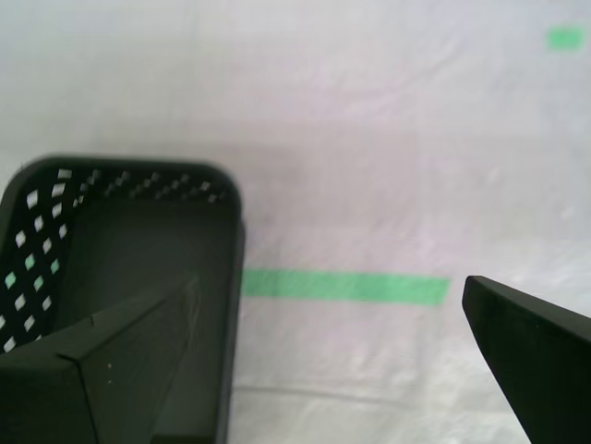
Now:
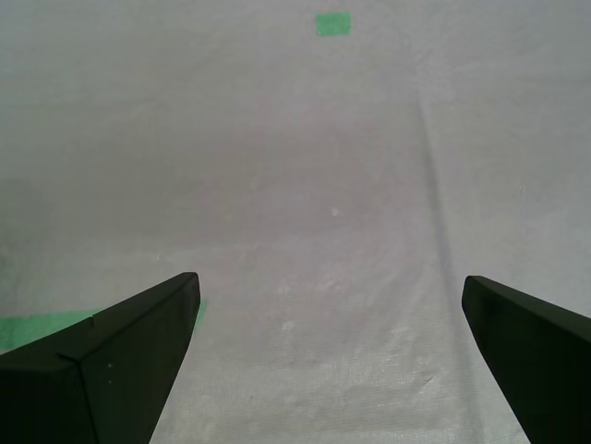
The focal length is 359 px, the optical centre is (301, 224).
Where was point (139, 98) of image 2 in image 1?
[386, 89]
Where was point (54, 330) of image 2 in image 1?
[313, 287]
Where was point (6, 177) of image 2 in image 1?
[270, 145]
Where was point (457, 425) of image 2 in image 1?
out of view
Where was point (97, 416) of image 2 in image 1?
on the gripper
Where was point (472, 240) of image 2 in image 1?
out of view
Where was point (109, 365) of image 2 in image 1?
on the gripper
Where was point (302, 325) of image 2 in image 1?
hidden
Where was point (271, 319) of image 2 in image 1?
hidden
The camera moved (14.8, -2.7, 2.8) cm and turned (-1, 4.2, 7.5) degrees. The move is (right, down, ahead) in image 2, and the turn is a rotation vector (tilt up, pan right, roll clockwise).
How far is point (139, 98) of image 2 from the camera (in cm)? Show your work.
In image 1: (386, 89)
Lens distortion: small
Corrected for the turn = (386, 89) rotated by (1, -4.2, -7.5) degrees = (341, 75)
Parallax in x = 341 − 139 = 202 px
Pixels from centre = 341 − 301 = 40 px
Depth = (focal length × move right − pixels from centre × move ahead) / parallax = (359 × 14.8 − 40 × 2.8) / 202 = (5313.2 − 112) / 202 = 5201.2 / 202 = 25.7 cm
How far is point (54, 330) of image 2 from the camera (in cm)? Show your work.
In image 1: (313, 287)
Lens distortion: small
Corrected for the turn = (313, 287) rotated by (1, -4.2, -7.5) degrees = (294, 280)
Parallax in x = 294 − 54 = 240 px
Pixels from centre = 294 − 301 = -7 px
Depth = (focal length × move right − pixels from centre × move ahead) / parallax = (359 × 14.8 − (-7) × 2.8) / 240 = (5313.2 − (-19.6)) / 240 = 5332.8 / 240 = 22.2 cm
